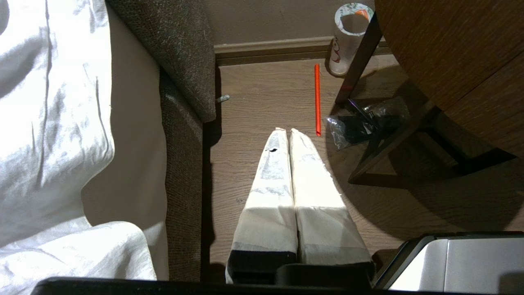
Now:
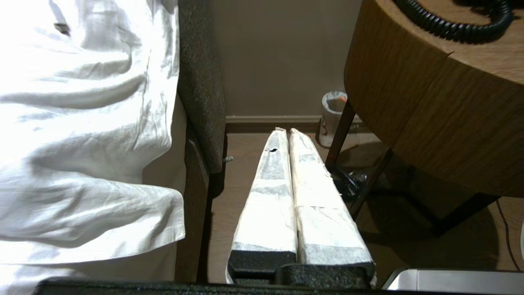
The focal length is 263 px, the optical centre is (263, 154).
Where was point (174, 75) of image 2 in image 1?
[101, 25]
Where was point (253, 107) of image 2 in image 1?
[247, 32]
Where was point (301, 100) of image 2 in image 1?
[307, 18]
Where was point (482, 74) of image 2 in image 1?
out of view
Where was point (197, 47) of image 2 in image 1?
out of view
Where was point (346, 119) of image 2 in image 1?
[369, 47]
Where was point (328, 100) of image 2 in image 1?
[342, 17]
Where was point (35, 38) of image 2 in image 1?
out of view
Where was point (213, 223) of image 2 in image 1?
[213, 173]
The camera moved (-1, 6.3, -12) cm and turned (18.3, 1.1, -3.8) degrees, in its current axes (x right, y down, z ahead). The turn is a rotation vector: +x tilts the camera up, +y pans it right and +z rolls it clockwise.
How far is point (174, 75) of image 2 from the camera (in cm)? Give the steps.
In image 1: (101, 25)
Lens distortion: small
Corrected for the turn = (101, 25) rotated by (-18.3, -1.1, 3.8) degrees = (116, 108)
Shift in x = 116 − 174 = -58 px
Pixels from centre = 116 − 263 = -147 px
Depth = (focal length × move right − pixels from centre × move ahead) / shift = (263 × (-1) − (-147) × (-12)) / (-58) = (-263 − 1764) / (-58) = -2027 / (-58) = 34.9 cm
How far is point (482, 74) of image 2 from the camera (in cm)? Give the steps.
In image 1: out of view, so can't triangulate
Depth by eye ≈ 24.6 cm
